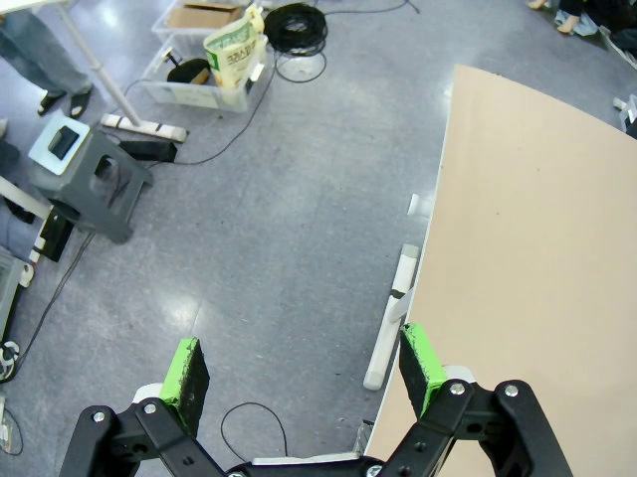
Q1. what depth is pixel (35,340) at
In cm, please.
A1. 137.0

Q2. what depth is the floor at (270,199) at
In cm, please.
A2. 145.2

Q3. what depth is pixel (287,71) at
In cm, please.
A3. 163.3

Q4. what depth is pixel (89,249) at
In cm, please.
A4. 147.2

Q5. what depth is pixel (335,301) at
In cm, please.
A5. 132.5

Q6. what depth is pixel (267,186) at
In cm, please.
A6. 147.0

